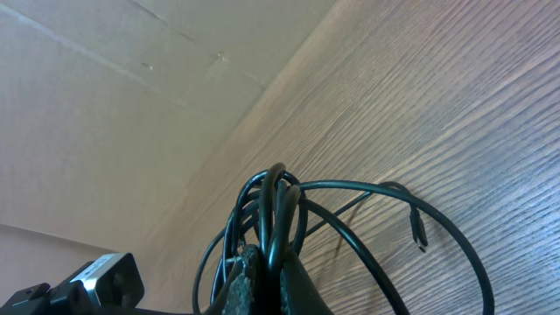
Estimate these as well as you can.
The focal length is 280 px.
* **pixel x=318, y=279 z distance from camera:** 30.8 centimeters
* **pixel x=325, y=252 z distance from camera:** 31.4 centimeters
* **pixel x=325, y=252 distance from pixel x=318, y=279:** 3.0 centimeters
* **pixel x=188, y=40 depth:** 54.6 centimeters
